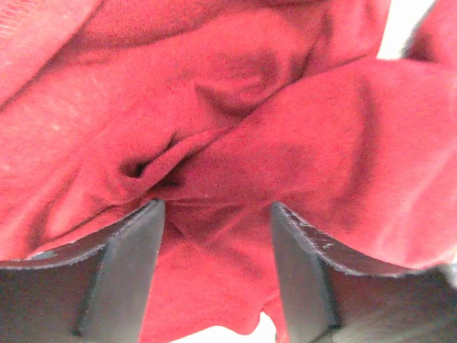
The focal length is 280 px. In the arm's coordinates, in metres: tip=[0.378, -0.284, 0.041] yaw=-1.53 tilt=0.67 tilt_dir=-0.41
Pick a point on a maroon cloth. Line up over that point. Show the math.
Maroon cloth: at (223, 108)
Spot straight below the gripper: (214, 203)
Error right in the picture ≈ 0.008 m
Error up in the picture ≈ 0.050 m
Picture right, in the arm's axes = (cos(yaw), sin(yaw)) = (cos(-1.53), sin(-1.53)) = (0.041, -0.999)
Picture up, in the arm's axes = (-sin(yaw), cos(yaw)) = (0.999, 0.041)
Move = error right × picture right + error up × picture up = 0.008 × (0.041, -0.999) + 0.050 × (0.999, 0.041) = (0.050, -0.006) m
Goal = tip + move = (0.378, -0.284) + (0.050, -0.006) = (0.428, -0.290) m
Distance to move = √(0.050² + (-0.006)²) = 0.050 m
Lined up to begin with (within 0.02 m)? 0.050 ≥ 0.02, so no
